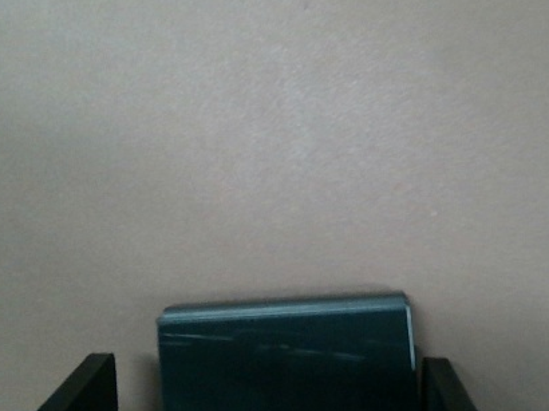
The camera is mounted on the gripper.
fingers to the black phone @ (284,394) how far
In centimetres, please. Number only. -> 1.9
